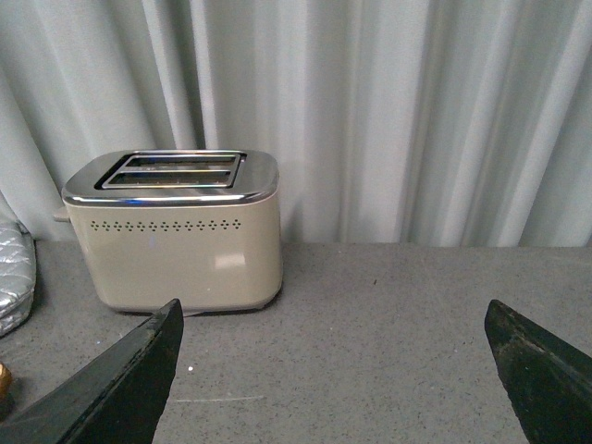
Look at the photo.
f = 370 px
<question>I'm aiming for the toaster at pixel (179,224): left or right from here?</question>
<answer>Hmm, left.</answer>
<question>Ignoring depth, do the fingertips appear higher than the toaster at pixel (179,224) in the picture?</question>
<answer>No.</answer>
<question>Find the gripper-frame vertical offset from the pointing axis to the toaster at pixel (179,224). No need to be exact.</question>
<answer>It's 13 cm down.</answer>
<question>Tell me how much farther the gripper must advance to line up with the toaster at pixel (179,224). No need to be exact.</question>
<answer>28 cm.</answer>
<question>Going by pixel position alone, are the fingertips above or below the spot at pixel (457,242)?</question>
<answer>In the photo, the fingertips are below the spot at pixel (457,242).</answer>
